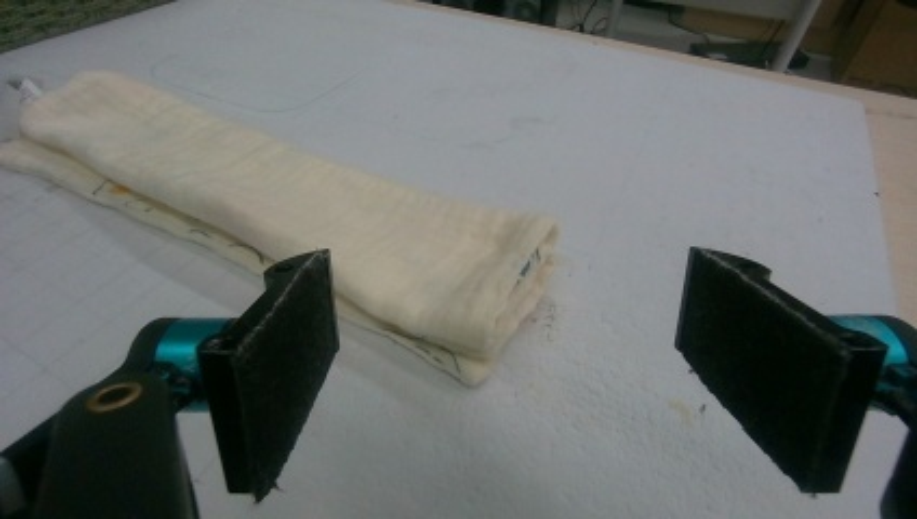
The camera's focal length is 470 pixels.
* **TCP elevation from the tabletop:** 6.5 centimeters
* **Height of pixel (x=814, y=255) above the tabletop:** 0.0 centimeters
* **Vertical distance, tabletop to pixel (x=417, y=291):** 2.0 centimeters
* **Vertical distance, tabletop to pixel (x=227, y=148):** 1.9 centimeters
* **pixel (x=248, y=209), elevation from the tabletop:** 2.8 centimeters
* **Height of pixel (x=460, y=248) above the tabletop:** 1.7 centimeters
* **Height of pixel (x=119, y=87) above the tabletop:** 2.2 centimeters
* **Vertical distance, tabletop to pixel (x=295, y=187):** 2.0 centimeters
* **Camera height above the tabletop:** 14.9 centimeters
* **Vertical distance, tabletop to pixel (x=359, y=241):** 2.0 centimeters
